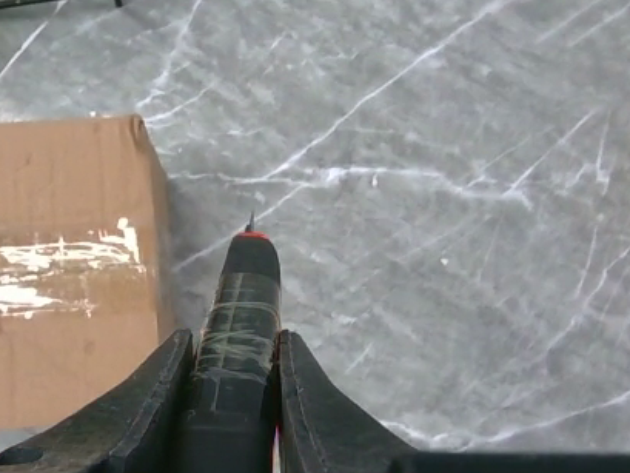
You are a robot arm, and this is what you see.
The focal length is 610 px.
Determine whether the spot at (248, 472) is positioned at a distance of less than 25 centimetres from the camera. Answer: yes
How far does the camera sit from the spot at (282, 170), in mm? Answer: 440 millimetres
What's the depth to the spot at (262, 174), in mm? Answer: 437 millimetres
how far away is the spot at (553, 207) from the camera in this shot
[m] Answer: 0.471 metres
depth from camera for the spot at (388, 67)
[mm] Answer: 465 millimetres
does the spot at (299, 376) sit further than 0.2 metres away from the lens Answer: no
